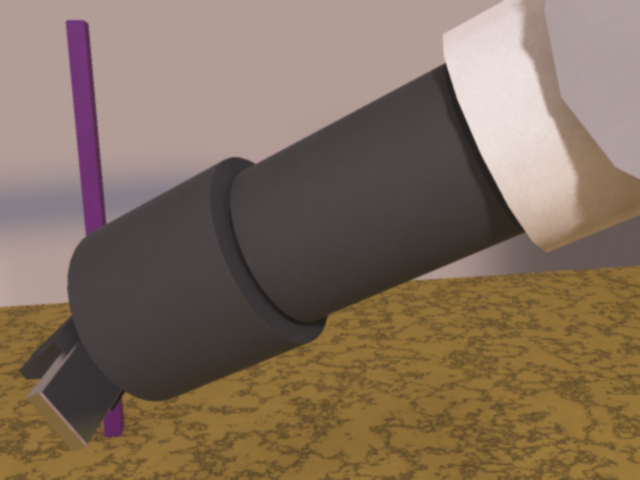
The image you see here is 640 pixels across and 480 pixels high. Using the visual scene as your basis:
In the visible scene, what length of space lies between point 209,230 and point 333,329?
3396 mm

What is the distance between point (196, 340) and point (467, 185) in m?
0.089

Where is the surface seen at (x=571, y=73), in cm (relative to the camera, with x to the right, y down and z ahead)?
(5.3, -3.5, 16.3)

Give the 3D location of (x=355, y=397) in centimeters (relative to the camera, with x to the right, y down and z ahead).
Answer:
(12.8, 56.8, 278.0)

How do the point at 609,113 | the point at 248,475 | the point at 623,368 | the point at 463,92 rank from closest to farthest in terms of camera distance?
the point at 609,113
the point at 463,92
the point at 248,475
the point at 623,368

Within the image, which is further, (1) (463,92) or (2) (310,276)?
(2) (310,276)

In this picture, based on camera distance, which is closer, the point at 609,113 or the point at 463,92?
the point at 609,113

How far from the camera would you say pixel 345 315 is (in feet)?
12.453

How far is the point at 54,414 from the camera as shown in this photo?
0.698 feet

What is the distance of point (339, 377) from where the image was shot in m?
2.979

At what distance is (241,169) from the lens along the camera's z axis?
0.785 ft

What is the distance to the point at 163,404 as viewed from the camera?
2.779 m

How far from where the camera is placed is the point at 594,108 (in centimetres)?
16.2

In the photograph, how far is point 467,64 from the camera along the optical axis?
18.3 cm

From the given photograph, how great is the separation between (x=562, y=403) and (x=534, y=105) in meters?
2.680

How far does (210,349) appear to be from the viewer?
223 mm

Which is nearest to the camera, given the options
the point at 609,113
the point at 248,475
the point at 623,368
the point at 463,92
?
the point at 609,113

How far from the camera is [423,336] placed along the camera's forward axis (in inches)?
135.16

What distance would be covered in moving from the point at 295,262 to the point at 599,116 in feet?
0.284

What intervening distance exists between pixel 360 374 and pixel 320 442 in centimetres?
60.1

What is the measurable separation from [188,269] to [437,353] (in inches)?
121.07

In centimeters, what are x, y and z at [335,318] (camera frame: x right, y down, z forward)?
(7.5, 38.2, 375.2)
